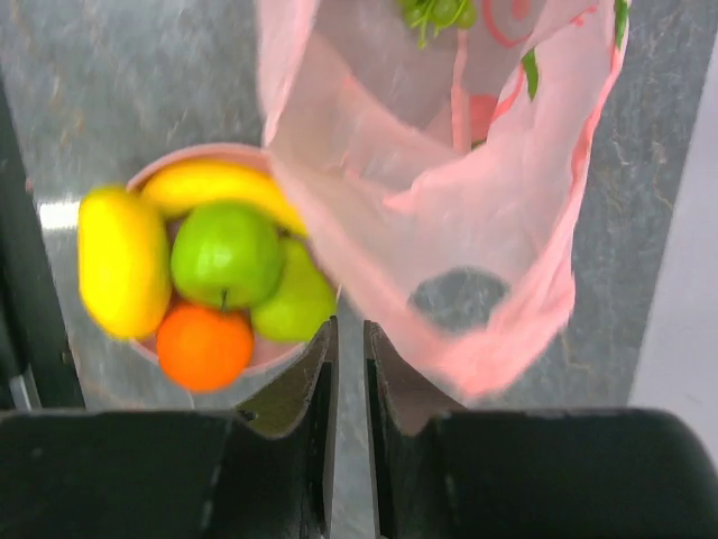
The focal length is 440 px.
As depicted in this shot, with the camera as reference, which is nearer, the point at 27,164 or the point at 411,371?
the point at 411,371

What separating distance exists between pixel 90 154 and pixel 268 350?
0.678 feet

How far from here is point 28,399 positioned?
0.37m

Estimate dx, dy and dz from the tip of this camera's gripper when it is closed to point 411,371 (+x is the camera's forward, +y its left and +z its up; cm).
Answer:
(-5.1, -1.4, -0.2)

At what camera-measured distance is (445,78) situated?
0.40 m

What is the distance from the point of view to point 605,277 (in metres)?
0.57

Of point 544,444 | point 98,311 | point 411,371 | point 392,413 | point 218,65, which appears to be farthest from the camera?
point 218,65

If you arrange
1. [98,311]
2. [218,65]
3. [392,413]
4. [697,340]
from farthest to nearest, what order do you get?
[697,340] > [218,65] > [98,311] > [392,413]

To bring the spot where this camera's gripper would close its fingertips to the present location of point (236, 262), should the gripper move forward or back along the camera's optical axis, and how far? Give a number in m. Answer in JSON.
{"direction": "forward", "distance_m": 0.155}

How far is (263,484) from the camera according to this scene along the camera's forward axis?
0.04 metres

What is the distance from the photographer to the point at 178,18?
318 mm

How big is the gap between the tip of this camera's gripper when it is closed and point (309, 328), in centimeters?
21.6

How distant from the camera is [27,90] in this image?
0.991 feet

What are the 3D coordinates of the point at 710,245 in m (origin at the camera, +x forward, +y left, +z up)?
(0.542, -0.442, 0.032)

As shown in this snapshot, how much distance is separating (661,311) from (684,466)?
0.71 m

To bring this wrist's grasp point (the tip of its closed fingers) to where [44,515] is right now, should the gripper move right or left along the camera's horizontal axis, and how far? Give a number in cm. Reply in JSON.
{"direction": "left", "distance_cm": 1.9}

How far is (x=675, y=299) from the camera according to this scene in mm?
590

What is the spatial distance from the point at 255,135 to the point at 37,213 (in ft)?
0.58

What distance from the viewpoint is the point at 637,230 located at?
0.56 metres

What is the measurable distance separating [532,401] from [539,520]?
0.63 meters

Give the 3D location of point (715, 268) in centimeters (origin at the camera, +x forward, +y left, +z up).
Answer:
(54.0, -44.6, 0.2)

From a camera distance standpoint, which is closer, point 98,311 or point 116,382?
point 98,311

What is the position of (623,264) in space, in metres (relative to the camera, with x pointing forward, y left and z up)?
(0.571, -0.349, 0.008)

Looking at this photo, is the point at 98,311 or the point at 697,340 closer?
the point at 98,311

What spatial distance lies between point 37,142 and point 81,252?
0.325 ft

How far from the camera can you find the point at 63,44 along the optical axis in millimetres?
300

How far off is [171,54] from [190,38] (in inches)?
0.73
